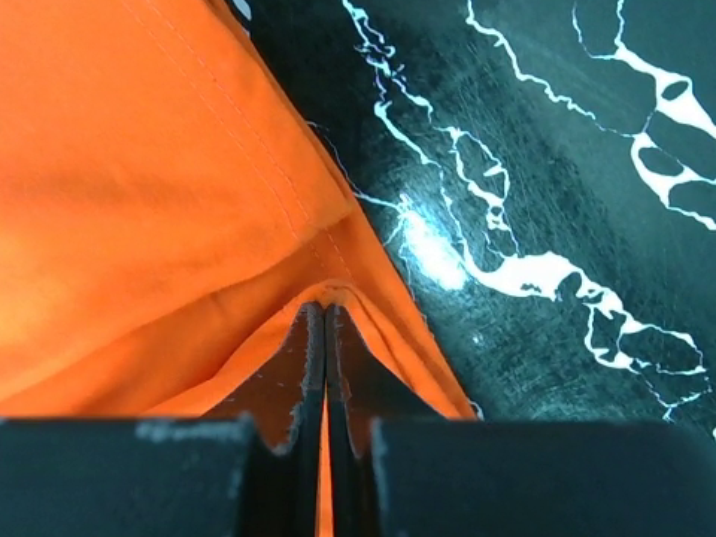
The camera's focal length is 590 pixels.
The camera is separated from the surface at (318, 312) by 5.6 inches.
The depth of the surface at (358, 2) is 5.9 inches.
A straight line from the surface at (698, 70) to the surface at (358, 2) would be 3.7 inches long.
